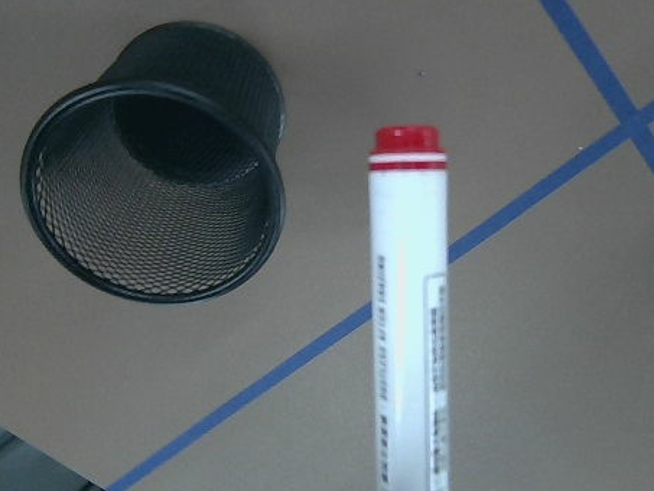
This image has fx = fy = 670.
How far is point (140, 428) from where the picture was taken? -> around 43.1 centimetres
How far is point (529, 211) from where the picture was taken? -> around 33.7 centimetres
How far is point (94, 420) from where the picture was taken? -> around 42.4 centimetres
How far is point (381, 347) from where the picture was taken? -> around 12.9 centimetres
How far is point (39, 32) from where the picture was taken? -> around 28.2 centimetres
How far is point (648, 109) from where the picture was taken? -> around 30.7 centimetres
